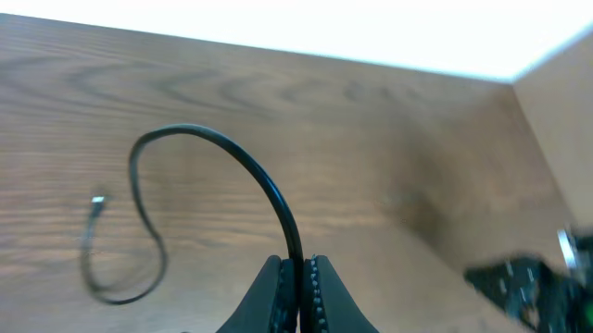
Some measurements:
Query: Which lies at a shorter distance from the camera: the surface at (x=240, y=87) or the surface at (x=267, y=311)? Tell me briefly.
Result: Looks like the surface at (x=267, y=311).
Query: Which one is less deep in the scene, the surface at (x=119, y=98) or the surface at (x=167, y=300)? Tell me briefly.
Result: It's the surface at (x=167, y=300).
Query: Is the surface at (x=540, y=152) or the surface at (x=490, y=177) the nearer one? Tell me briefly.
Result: That's the surface at (x=490, y=177).
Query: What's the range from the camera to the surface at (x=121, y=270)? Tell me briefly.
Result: Maybe 13.9 inches.
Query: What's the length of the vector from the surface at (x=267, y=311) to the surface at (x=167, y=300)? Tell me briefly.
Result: About 14.1 inches apart.
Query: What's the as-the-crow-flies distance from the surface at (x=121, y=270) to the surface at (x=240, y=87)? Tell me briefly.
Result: ~12.5 inches
